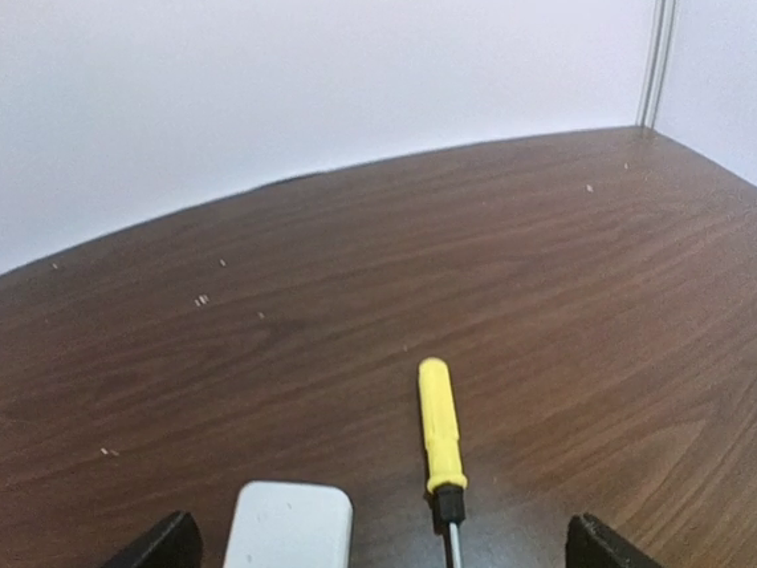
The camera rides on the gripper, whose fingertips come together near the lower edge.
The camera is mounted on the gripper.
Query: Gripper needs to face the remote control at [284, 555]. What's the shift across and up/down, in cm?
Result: 4.2 cm to the left and 7.9 cm down, roughly.
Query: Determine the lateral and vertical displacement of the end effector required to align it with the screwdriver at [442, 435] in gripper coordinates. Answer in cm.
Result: To line the gripper up with the screwdriver at [442, 435] in its own frame, it should move 3.0 cm to the right and 5.9 cm down.
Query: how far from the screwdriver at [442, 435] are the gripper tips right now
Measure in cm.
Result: Looks like 12.8 cm.
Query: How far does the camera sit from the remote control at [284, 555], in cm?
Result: I'd say 17.1 cm.
